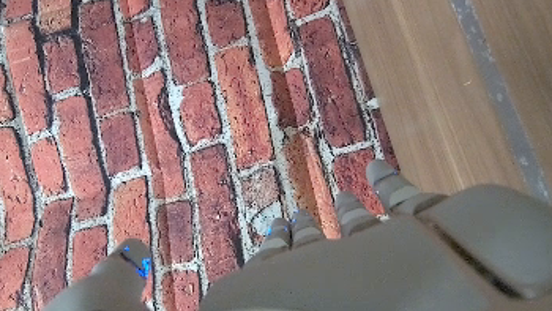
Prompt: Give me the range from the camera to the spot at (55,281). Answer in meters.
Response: approximately 0.501 meters

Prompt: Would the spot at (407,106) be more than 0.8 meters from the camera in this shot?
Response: no

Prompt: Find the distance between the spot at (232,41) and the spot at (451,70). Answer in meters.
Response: approximately 0.353 meters

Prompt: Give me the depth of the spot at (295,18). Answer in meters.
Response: approximately 0.543 meters

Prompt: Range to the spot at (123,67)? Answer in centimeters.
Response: approximately 55.4 centimeters

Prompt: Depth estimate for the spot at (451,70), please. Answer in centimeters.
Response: approximately 27.0 centimeters

